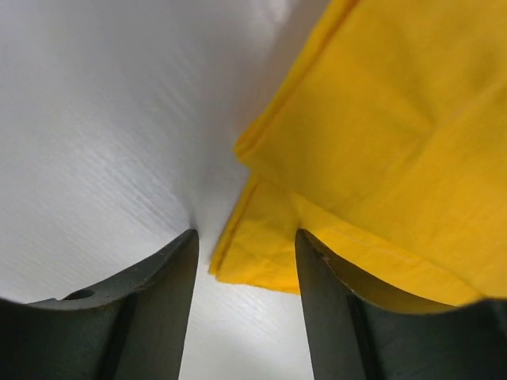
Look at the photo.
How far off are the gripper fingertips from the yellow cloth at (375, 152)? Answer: That's about 2.7 in.
